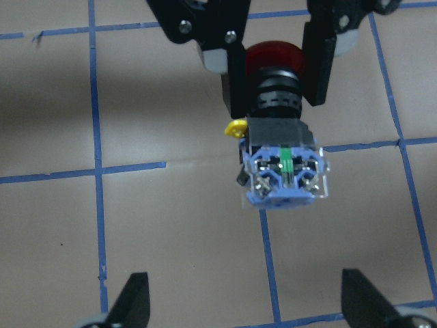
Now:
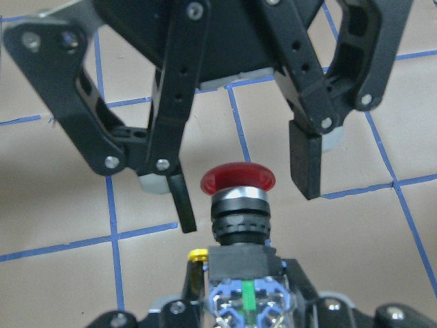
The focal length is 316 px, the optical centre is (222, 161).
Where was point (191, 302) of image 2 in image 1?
on the gripper
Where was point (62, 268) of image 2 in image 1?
[42, 198]
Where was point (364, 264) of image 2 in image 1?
[356, 221]
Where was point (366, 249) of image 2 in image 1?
[360, 206]
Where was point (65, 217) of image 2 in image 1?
[46, 146]
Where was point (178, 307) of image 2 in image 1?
on the gripper
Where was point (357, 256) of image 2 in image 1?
[350, 213]
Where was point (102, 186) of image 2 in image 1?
[88, 117]
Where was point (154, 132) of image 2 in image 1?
moved
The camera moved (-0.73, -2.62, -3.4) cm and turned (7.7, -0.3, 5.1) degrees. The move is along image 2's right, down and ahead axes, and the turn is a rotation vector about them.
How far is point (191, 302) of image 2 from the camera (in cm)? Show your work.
Match in image 1: it moves with the camera, so can't triangulate
Estimated depth ≈ 11.6 cm
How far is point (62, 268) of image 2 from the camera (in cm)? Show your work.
Match in image 1: (42, 198)
Lens distortion: small
Without the rotation = (42, 198) rotated by (-7.7, 0.3, -5.1) degrees = (45, 258)
Parallax in x = 45 - 62 = -17 px
Pixels from centre = 45 - 222 = -177 px
Depth = (focal length · move right - pixels from centre · move ahead) / parallax = (316 · (-0.73) - (-177) · (-3.4)) / (-17) = (-230.68 - 601.8) / (-17) = -832.48 / (-17) = 49.0 cm
